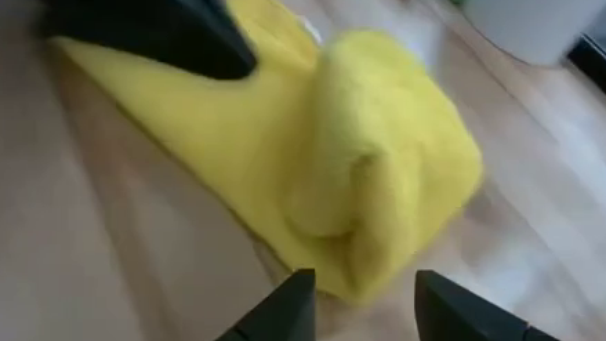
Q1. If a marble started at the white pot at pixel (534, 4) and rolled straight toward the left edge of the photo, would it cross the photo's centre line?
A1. yes

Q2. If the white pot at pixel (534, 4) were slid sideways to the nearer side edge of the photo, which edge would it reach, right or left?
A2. right

